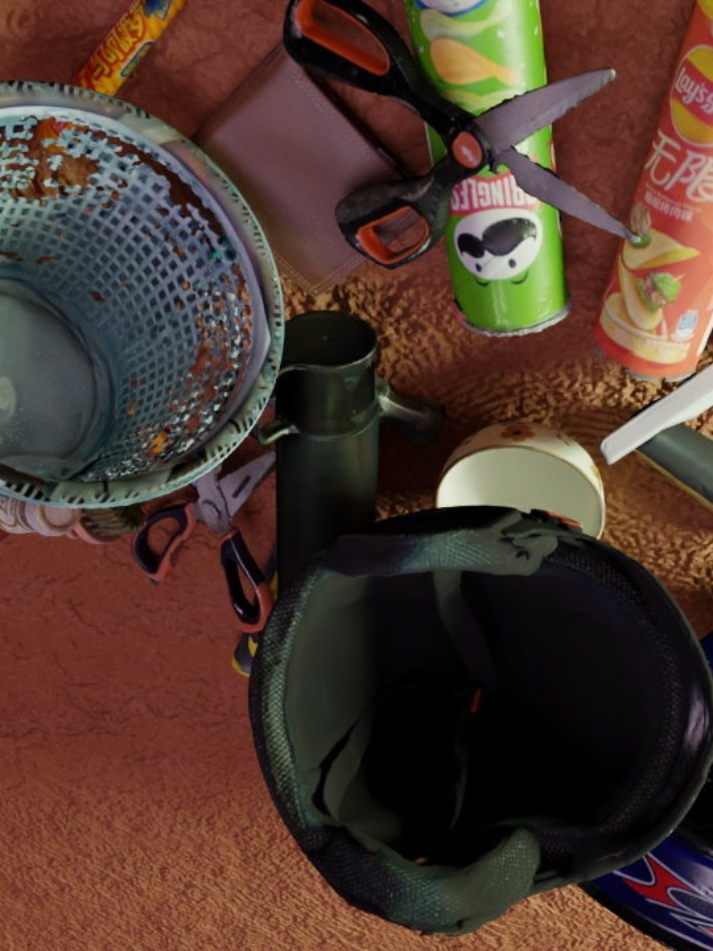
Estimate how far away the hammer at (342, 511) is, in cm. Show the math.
Opposite edges: (427, 401), (234, 670)
True size across the view ≈ 24.5 cm
Size in the image = √((427 - 234)² + (670 - 401)²) = 331 px
Focal length ≈ 1210 px
Distance from the camera = focal length · true size / size in the image = 1210 · 24.5 / 331 = 89.6 cm
